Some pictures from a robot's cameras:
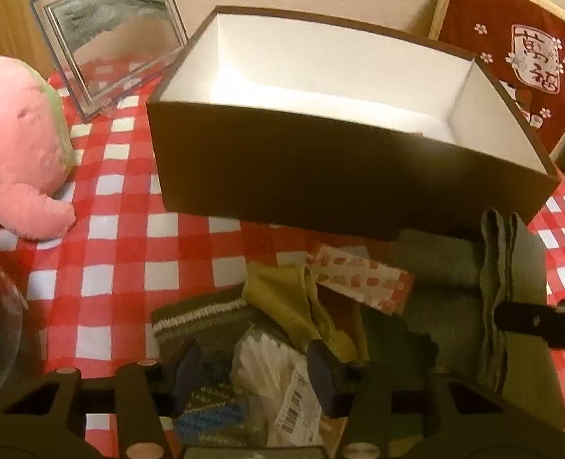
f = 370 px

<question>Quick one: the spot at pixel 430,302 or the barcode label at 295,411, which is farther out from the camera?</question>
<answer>The spot at pixel 430,302.</answer>
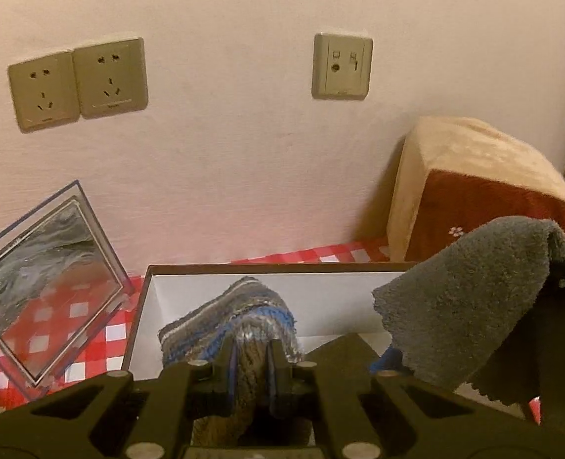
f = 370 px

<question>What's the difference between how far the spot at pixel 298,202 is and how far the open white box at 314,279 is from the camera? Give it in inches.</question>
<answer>6.6 in.</answer>
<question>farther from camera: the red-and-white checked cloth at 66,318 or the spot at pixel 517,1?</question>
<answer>The spot at pixel 517,1.</answer>
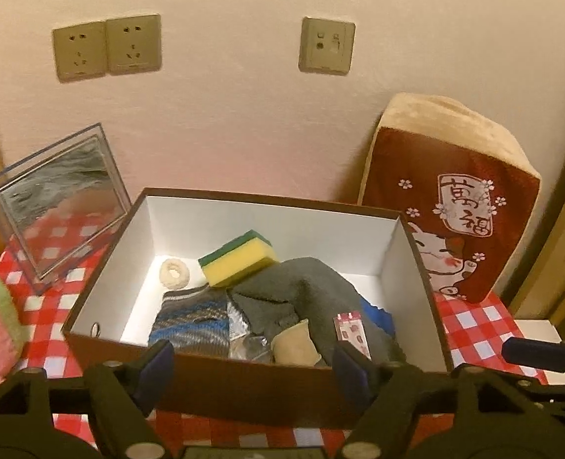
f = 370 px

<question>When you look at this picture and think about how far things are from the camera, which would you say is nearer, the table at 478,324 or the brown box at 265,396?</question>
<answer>The brown box.</answer>
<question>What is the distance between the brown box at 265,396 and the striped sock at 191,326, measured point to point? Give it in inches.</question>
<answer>4.6 in.</answer>
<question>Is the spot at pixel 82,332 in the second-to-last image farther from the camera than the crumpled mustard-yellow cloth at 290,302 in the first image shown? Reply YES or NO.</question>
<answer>YES.</answer>
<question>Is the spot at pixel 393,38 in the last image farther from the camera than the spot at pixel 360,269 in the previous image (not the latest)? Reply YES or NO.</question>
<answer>YES.</answer>
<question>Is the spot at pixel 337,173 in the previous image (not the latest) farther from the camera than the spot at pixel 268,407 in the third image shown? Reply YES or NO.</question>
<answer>YES.</answer>
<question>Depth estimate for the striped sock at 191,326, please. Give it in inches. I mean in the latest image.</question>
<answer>14.4 in.</answer>
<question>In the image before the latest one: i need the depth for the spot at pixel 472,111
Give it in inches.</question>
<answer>22.2 in.</answer>
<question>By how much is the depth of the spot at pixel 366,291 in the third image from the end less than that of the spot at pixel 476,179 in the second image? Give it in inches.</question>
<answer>3.8 in.</answer>
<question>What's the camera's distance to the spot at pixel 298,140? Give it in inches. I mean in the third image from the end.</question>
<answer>10.0 in.</answer>
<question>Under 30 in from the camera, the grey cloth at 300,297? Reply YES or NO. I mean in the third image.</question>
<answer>YES.</answer>
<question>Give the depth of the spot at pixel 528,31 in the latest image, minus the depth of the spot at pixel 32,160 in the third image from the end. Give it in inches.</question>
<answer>11.7 in.</answer>
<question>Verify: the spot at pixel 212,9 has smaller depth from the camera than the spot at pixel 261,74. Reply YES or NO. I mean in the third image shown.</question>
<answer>YES.</answer>
